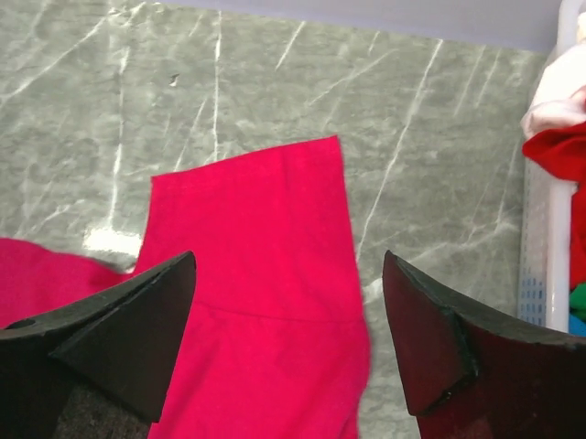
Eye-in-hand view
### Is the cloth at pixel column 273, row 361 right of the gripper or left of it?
left

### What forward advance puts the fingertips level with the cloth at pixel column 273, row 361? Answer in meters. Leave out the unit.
0.026

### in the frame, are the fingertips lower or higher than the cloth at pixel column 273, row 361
higher

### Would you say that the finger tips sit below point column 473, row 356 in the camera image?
no

